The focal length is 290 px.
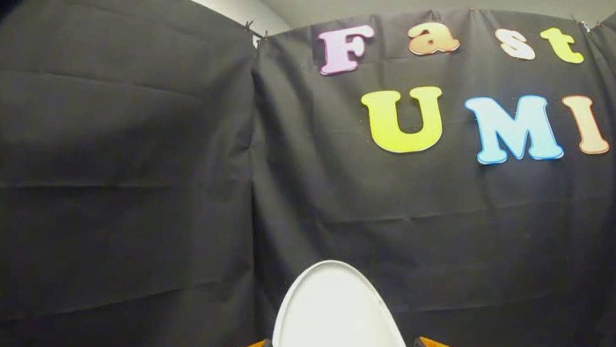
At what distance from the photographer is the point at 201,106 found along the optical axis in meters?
1.137

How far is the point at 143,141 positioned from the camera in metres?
0.872

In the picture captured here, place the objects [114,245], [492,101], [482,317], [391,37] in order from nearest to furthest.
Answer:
[114,245], [482,317], [492,101], [391,37]

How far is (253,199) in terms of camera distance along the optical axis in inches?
47.53

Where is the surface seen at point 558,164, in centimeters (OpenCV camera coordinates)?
(97.1, -10.0, 82.9)

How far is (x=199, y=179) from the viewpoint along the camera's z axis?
40.51 inches

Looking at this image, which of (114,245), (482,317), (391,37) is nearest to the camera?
(114,245)

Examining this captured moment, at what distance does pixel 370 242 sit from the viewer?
1.017 metres

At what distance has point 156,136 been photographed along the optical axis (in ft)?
3.025

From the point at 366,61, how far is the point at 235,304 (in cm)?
132.4

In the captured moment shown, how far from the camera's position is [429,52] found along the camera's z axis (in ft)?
3.887

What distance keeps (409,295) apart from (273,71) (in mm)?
1339

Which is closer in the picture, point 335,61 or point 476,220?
point 476,220

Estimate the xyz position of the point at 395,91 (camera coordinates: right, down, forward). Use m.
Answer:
(0.364, -0.425, 1.179)

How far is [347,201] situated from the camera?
109.5 centimetres

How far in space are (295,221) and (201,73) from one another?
2.853 feet

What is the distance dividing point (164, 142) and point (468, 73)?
1.272 meters

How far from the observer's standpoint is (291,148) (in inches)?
48.21

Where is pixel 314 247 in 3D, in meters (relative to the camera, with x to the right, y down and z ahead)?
(0.023, 0.331, 1.092)

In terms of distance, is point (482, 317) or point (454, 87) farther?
point (454, 87)

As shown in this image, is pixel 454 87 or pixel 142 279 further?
pixel 454 87

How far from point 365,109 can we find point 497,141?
564 millimetres

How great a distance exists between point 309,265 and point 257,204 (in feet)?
1.175
